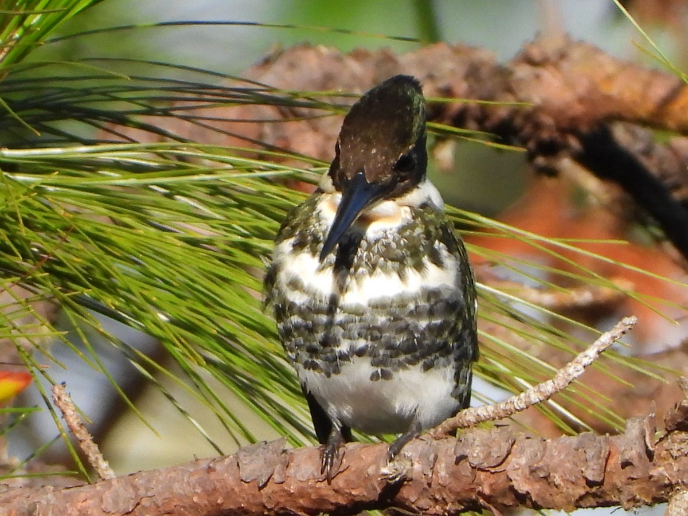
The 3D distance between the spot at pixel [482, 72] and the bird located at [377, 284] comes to 0.179 m.
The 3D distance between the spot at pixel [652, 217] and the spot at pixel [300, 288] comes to 0.204 m.
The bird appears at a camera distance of 0.497 m.
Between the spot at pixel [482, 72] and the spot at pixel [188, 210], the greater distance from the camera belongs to the spot at pixel [482, 72].
